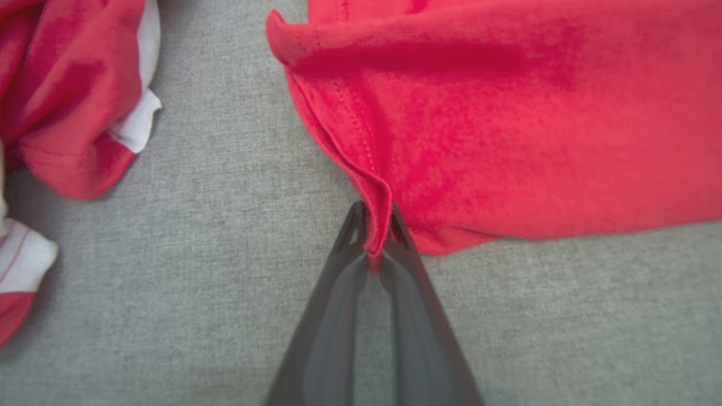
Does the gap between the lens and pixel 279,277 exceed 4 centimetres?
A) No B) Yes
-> B)
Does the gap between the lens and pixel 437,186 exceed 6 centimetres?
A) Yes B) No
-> A)
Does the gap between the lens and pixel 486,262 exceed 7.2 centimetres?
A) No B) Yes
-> B)
